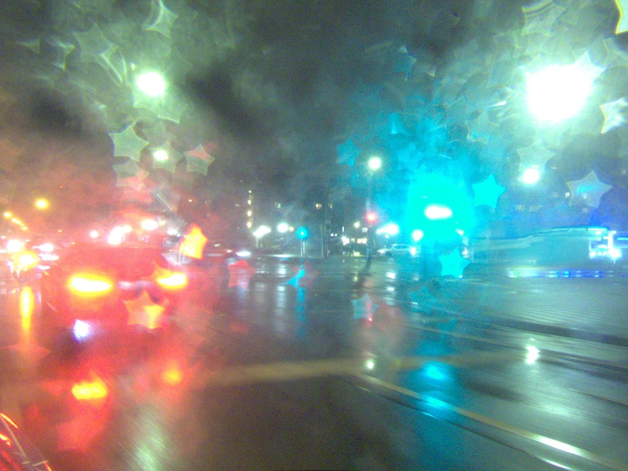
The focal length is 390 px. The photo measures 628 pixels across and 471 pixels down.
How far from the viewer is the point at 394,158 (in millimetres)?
69324

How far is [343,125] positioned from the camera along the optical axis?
2.20m

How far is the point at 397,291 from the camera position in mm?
13527

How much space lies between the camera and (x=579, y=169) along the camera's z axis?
77.3 m

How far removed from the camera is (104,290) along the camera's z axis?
19.0 feet

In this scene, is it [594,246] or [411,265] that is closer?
[411,265]

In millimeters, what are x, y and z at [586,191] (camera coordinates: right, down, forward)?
(54348, -8542, 77560)

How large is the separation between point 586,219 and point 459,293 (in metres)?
82.2

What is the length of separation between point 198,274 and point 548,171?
281 ft

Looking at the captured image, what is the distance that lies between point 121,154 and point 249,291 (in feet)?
156

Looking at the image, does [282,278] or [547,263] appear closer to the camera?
[282,278]

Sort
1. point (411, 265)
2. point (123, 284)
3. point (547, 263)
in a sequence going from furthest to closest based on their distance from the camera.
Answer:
point (547, 263) → point (411, 265) → point (123, 284)

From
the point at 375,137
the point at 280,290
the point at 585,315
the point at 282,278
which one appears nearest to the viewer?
the point at 375,137

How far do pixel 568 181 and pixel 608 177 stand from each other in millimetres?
9694

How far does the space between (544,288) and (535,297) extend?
2.73 m

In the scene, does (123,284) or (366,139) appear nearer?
(366,139)

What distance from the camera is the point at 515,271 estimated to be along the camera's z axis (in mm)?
18582

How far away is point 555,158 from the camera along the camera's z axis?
250ft

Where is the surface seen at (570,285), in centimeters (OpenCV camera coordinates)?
(910, 171, 1375)

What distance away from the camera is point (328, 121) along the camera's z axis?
2262 mm

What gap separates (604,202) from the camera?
258 feet

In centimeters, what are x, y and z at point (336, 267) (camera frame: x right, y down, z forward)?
(132, 182, 2293)

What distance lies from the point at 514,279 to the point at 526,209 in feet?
10.7
